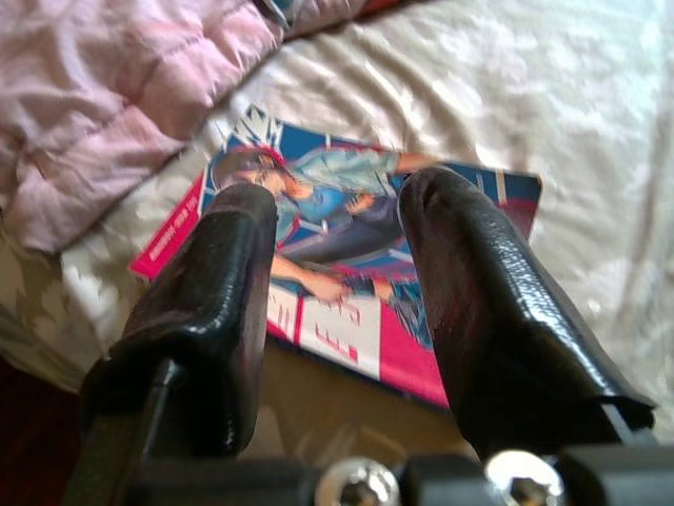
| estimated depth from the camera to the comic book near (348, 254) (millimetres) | 246 |
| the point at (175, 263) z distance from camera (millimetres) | 66 |
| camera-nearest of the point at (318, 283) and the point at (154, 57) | point at (318, 283) |
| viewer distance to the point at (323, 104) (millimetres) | 340 |
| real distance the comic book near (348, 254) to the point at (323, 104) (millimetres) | 153 |
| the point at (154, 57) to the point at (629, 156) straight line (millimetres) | 349 |
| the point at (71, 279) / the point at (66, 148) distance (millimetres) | 86 |
